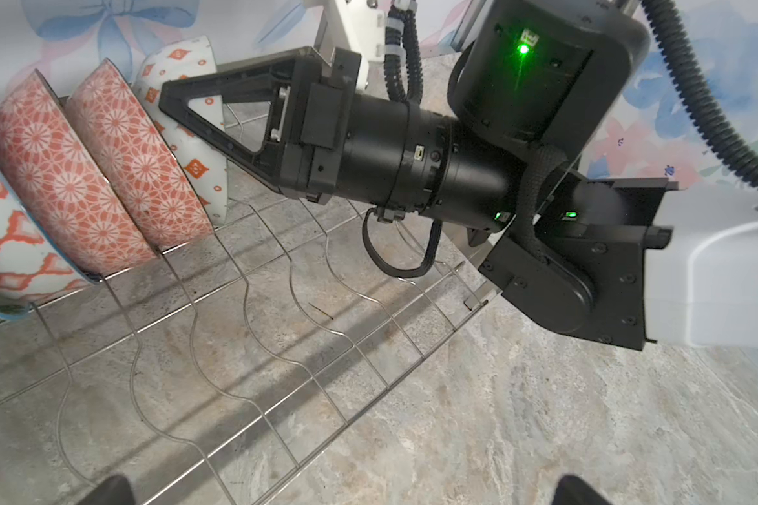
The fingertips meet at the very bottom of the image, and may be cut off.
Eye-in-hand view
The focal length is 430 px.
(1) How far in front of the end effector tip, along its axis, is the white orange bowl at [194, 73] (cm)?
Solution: 20.3
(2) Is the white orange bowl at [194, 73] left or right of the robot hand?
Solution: left
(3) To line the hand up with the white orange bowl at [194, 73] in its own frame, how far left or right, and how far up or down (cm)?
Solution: left: 8.5 and up: 6.0
